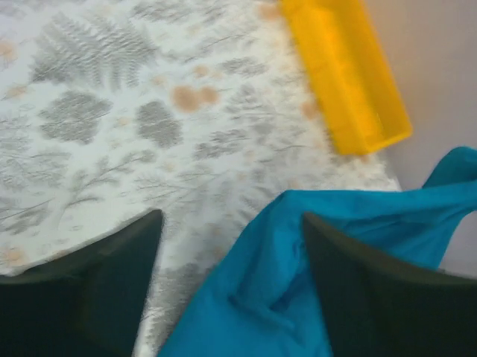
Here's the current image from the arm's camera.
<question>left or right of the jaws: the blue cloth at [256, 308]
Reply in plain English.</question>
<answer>My answer: right.</answer>
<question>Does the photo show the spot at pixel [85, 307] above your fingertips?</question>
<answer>No.</answer>
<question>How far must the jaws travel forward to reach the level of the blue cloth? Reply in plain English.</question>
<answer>Approximately 0.3 in.</answer>
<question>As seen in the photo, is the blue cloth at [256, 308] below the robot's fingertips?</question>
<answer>Yes.</answer>
